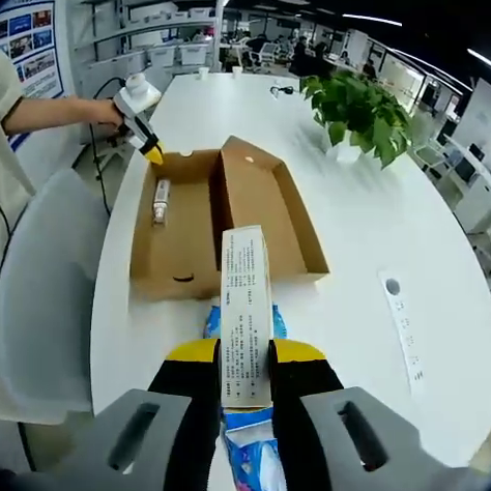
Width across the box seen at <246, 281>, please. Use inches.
1 in.

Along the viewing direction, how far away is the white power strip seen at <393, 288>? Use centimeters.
39 cm.

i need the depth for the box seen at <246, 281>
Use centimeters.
13 cm.

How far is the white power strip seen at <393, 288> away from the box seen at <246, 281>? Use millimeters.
415 mm.

